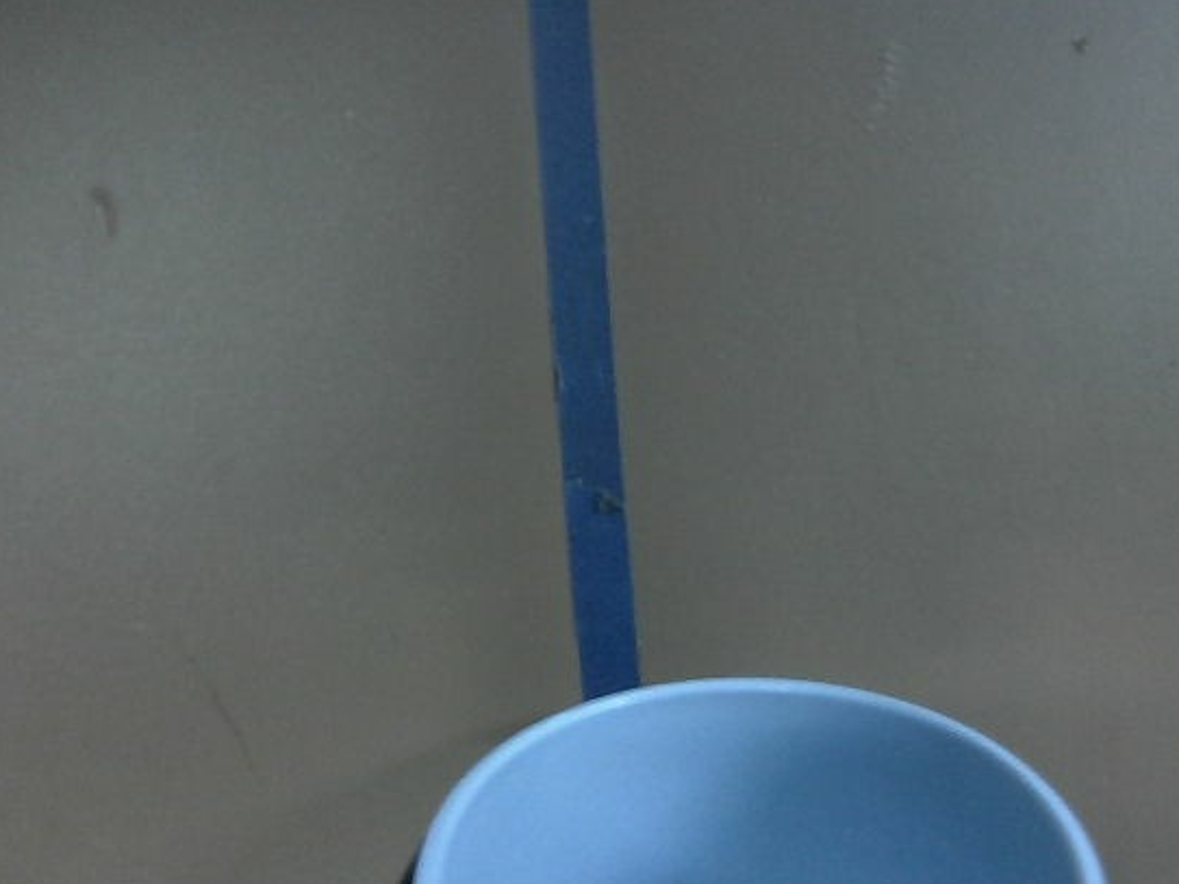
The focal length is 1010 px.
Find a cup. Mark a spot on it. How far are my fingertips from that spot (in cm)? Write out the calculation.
Where the fingertips would meet: at (731, 863), depth ≈ 16.0 cm
Cup: at (717, 845), depth ≈ 14.3 cm
Forward = object depth - fingertip depth = 14.3 - 16.0 = -1.7 cm
Right of the fingertips ≈ -0.3 cm
Down from the fingertips ≈ -0.9 cm
Distance = √(forward² + right² + down²) = √((-1.7)² + (-0.3)² + (-0.9)²) = 1.9 cm
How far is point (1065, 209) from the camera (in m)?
0.180
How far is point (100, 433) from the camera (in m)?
0.158
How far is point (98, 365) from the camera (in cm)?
15.8
